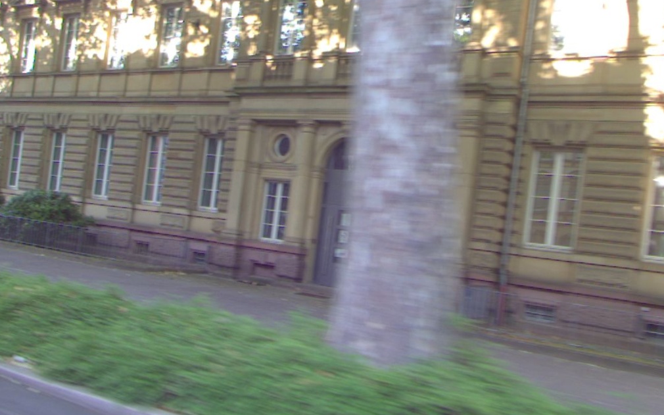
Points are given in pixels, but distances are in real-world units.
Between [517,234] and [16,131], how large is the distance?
2000 centimetres

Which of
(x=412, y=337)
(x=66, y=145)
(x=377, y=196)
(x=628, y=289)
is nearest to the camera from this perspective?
(x=412, y=337)

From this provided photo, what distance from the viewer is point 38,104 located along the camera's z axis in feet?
79.7

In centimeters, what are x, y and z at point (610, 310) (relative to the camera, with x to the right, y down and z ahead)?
(595, 212, 1402)

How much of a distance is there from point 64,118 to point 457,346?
2182 cm

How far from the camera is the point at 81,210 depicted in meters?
22.6

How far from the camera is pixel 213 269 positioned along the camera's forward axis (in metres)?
18.6

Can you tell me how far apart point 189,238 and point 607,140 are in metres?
12.1

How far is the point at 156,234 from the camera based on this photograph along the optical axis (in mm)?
20669

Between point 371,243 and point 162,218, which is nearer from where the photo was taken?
point 371,243

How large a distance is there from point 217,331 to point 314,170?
463 inches

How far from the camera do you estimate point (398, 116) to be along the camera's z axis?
15.8ft

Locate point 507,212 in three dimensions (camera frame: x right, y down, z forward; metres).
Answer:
(4.08, 0.11, 15.28)

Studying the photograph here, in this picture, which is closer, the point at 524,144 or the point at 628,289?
the point at 628,289

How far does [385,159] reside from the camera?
15.9ft

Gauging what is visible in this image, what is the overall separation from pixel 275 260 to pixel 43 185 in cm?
1142

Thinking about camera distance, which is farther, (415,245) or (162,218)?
(162,218)

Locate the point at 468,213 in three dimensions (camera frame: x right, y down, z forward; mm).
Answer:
(3109, 135, 14973)

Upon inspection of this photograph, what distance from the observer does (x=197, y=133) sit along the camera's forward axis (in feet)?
66.7

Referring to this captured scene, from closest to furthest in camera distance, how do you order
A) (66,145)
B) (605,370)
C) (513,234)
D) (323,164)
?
(605,370) → (513,234) → (323,164) → (66,145)

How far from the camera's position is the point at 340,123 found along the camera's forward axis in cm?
1707

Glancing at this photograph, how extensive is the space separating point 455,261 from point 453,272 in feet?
0.26

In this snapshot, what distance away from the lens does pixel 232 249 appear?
1804 centimetres
